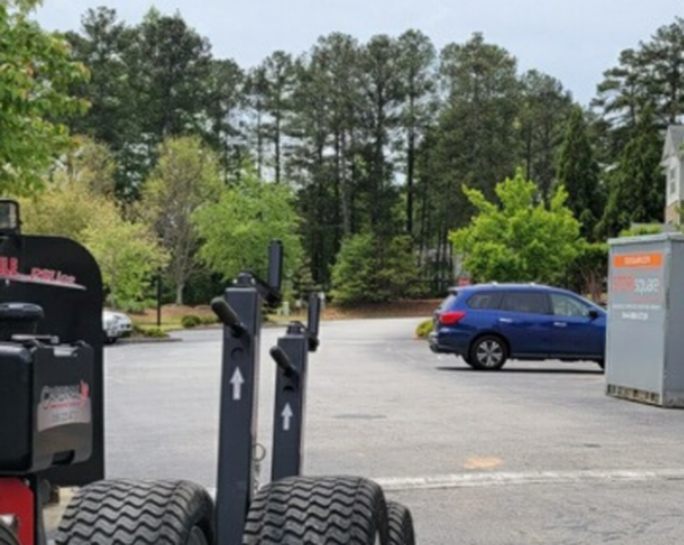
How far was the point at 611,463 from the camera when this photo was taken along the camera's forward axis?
12.5 metres

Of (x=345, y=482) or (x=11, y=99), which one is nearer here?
(x=345, y=482)

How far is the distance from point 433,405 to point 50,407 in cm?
1456

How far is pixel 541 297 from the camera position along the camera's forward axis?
27142 mm

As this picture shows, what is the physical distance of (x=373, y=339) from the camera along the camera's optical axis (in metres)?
43.8

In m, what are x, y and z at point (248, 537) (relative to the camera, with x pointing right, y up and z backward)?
(-0.25, -0.71, -3.44)

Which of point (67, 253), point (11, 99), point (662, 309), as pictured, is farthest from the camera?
point (662, 309)

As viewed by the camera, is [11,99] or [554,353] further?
[554,353]

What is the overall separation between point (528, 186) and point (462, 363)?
97.0ft

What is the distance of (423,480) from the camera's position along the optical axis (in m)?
11.2

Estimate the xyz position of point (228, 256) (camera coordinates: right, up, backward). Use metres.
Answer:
(-6.56, 0.91, -75.35)

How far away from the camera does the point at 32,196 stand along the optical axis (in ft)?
53.0

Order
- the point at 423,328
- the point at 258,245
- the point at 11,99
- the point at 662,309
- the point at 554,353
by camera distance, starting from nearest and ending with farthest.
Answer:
1. the point at 11,99
2. the point at 662,309
3. the point at 554,353
4. the point at 423,328
5. the point at 258,245

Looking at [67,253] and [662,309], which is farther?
[662,309]

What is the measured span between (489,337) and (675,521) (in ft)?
57.7

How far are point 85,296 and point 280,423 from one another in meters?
2.09

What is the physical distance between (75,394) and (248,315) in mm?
917

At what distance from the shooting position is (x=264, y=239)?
7562 centimetres

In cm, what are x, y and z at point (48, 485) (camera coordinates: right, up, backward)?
(-127, -92, -561)

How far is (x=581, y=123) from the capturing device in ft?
255

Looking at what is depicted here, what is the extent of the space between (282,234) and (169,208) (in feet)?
28.8

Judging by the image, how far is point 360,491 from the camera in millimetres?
3567

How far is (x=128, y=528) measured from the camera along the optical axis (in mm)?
3454
